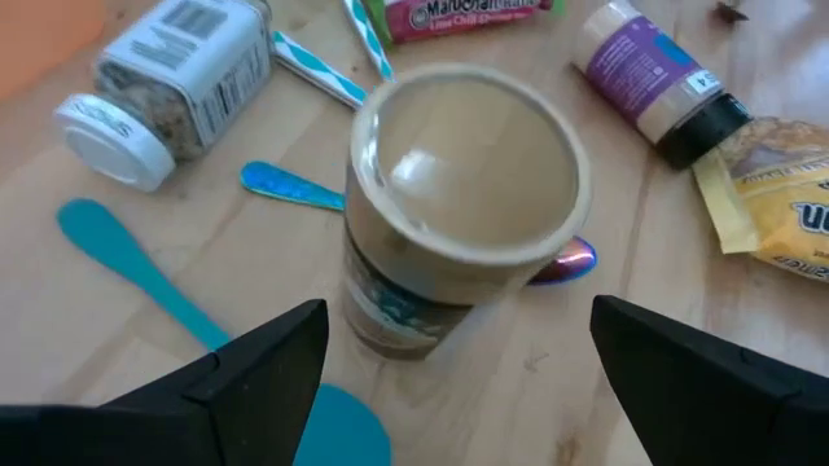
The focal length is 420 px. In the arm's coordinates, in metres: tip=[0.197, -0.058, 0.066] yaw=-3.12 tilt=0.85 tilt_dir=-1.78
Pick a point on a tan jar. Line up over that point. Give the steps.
Tan jar: pixel (461, 221)
Going straight down, the gripper lands at: (456, 309)
Offset right in the picture ~ -0.009 m
Offset up in the picture ~ 0.010 m
Picture right, in the arm's axes = (cos(yaw), sin(yaw)) = (cos(-3.12), sin(-3.12)) = (-1.000, -0.022)
Picture up, in the arm's axes = (-sin(yaw), cos(yaw)) = (0.022, -1.000)
Move = offset right * picture right + offset up * picture up = -0.009 * (-1.000, -0.022) + 0.010 * (0.022, -1.000) = (0.009, -0.010) m
New position = tip + move = (0.197, -0.058) + (0.009, -0.010) = (0.206, -0.068) m
Distance to move = sqrt(0.009**2 + (-0.010)**2) = 0.013 m
Lined up before moving (within 0.02 m)? 0.013 < 0.02, so yes
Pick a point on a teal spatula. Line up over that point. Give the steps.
Teal spatula: pixel (143, 280)
Going straight down, the gripper lands at: (456, 309)
Offset right in the picture ~ -0.106 m
Offset up in the picture ~ 0.029 m
Picture right, in the arm's axes = (cos(yaw), sin(yaw)) = (cos(-3.12), sin(-3.12)) = (-1.000, -0.022)
Picture up, in the arm's axes = (-sin(yaw), cos(yaw)) = (0.022, -1.000)
Move = offset right * picture right + offset up * picture up = -0.106 * (-1.000, -0.022) + 0.029 * (0.022, -1.000) = (0.107, -0.027) m
New position = tip + move = (0.197, -0.058) + (0.107, -0.027) = (0.304, -0.085) m
Distance to move = sqrt(0.107**2 + (-0.027)**2) = 0.110 m
Lined up before moving (within 0.02 m)? 0.110 >= 0.02, so no
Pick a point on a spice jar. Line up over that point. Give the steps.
Spice jar: pixel (148, 78)
Going straight down, the gripper lands at: (456, 309)
Offset right in the picture ~ -0.113 m
Offset up in the picture ~ 0.102 m
Picture right, in the arm's axes = (cos(yaw), sin(yaw)) = (cos(-3.12), sin(-3.12)) = (-1.000, -0.022)
Picture up, in the arm's axes = (-sin(yaw), cos(yaw)) = (0.022, -1.000)
Move = offset right * picture right + offset up * picture up = -0.113 * (-1.000, -0.022) + 0.102 * (0.022, -1.000) = (0.115, -0.100) m
New position = tip + move = (0.197, -0.058) + (0.115, -0.100) = (0.312, -0.158) m
Distance to move = sqrt(0.115**2 + (-0.100)**2) = 0.152 m
Lined up before moving (within 0.02 m)? 0.152 >= 0.02, so no
